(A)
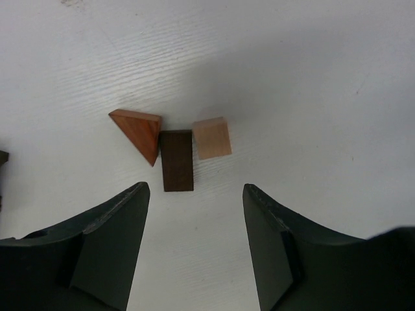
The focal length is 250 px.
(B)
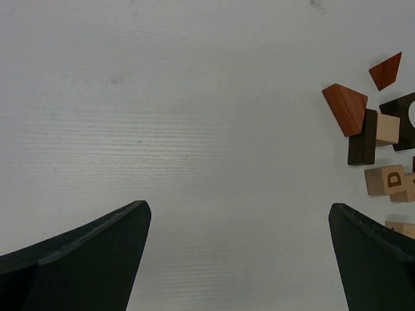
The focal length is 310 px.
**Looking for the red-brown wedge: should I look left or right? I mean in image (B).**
right

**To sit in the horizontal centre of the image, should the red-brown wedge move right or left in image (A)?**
right

